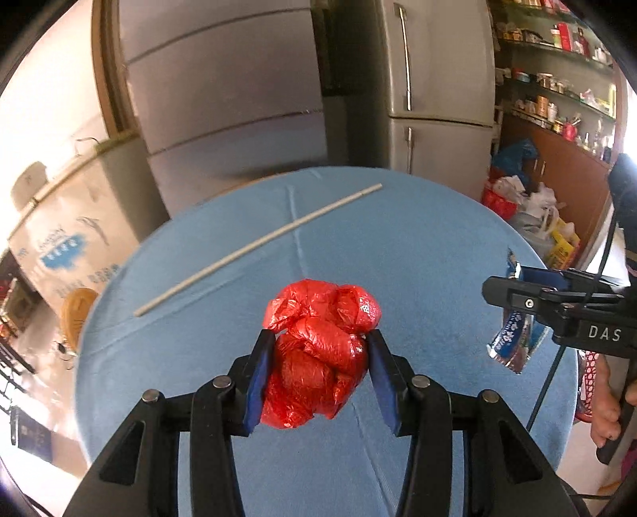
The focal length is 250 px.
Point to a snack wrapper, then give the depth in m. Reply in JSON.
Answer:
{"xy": [512, 342], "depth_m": 0.138}

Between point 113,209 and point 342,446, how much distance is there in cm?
109.1

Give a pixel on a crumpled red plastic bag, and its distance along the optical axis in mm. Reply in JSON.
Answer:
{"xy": [319, 350], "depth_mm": 102}

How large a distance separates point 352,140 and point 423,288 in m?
1.154

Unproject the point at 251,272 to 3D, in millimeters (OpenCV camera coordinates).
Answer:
(-102, 2, 367)

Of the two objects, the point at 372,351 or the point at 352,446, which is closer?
the point at 372,351

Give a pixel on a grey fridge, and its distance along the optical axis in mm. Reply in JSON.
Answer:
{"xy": [438, 88], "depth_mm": 589}

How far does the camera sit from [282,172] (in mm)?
739

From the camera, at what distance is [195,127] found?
0.577 m

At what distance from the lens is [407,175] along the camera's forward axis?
0.574 meters

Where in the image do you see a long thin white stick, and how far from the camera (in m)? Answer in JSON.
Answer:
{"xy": [251, 246], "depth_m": 0.411}

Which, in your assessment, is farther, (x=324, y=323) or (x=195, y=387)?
(x=195, y=387)

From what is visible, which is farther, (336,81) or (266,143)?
(336,81)

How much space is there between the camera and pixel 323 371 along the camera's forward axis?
9.8 centimetres

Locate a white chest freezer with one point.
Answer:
[67, 223]

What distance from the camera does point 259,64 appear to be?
0.490 m

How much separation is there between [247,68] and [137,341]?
2.339 feet

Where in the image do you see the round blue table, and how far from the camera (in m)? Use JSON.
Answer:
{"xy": [418, 247], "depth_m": 0.367}

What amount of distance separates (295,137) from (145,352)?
26.83 inches

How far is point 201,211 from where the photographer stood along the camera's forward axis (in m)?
0.554

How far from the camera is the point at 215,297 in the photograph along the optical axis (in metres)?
0.338

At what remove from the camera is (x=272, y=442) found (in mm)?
191

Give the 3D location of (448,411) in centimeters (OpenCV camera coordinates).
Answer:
(4.0, 4.3, 5.8)
